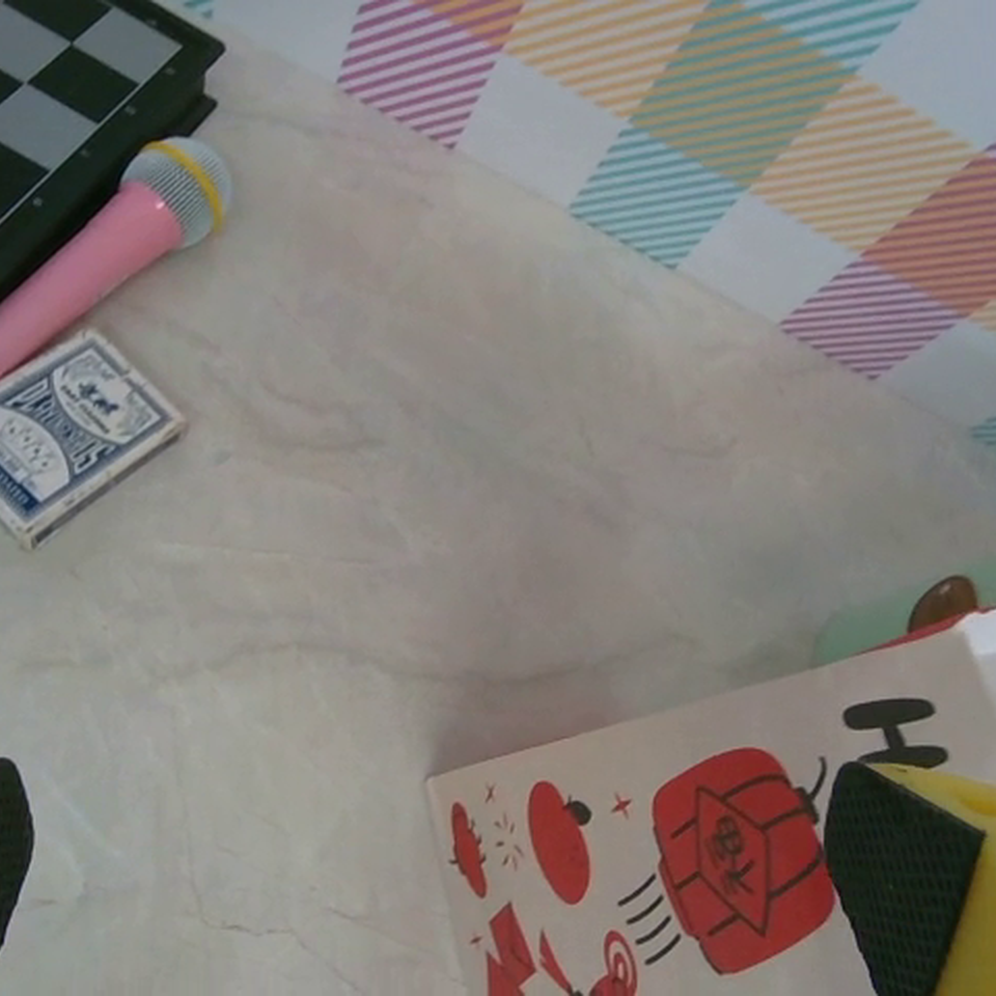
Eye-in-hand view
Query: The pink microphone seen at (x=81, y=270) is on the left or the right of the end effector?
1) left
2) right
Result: 1
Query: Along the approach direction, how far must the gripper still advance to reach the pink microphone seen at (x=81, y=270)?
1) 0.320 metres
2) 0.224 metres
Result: 1
